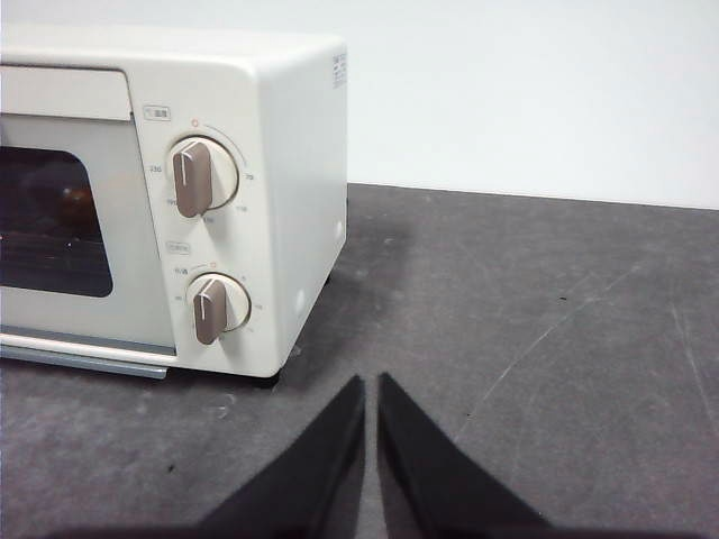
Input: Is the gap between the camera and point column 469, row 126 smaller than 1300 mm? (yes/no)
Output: Yes.
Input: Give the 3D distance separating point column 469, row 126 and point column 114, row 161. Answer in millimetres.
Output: About 524 mm.
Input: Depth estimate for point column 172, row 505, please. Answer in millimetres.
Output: About 257 mm.
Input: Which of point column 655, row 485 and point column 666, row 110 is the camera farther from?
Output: Point column 666, row 110 is more distant.
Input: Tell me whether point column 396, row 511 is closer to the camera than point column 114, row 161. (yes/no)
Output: Yes.
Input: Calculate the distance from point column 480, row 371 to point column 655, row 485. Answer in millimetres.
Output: Roughly 123 mm.
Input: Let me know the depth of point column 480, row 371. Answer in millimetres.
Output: Somewhere near 362 mm.
